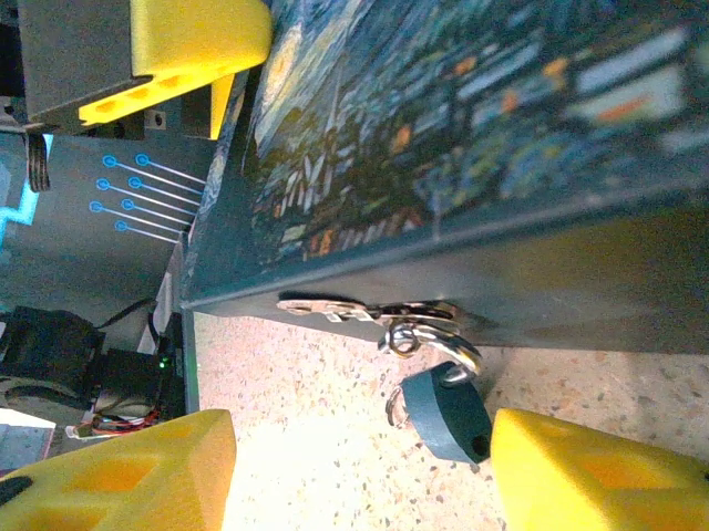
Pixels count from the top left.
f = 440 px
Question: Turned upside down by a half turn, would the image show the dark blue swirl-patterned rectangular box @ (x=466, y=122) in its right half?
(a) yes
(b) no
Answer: b

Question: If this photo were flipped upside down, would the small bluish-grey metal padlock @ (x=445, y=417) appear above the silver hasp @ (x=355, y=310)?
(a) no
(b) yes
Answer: b

